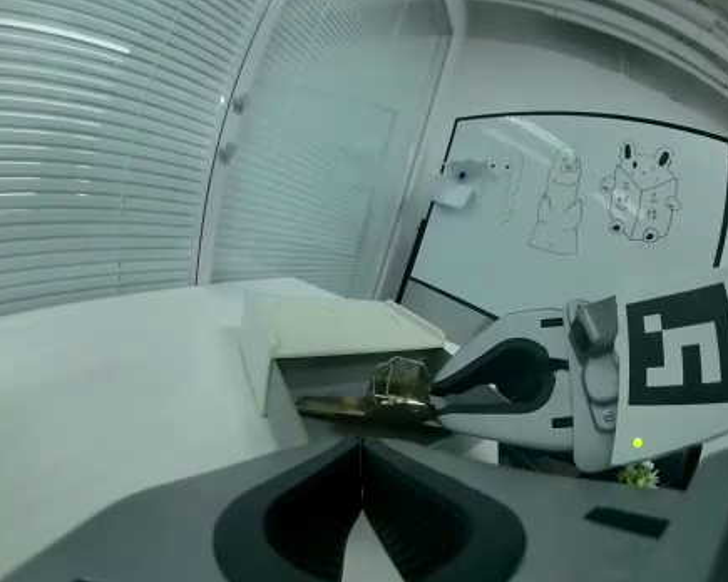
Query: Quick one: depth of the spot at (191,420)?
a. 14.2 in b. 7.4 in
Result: b.
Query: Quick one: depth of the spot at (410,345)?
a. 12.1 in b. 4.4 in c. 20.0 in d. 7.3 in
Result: a.
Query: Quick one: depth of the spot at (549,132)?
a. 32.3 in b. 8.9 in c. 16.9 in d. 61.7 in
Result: a.
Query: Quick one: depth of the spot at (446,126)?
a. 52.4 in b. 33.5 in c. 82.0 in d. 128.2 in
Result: a.
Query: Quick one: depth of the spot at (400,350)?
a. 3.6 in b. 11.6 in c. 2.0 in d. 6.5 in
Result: b.
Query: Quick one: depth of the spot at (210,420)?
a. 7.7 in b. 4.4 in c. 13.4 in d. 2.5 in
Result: a.
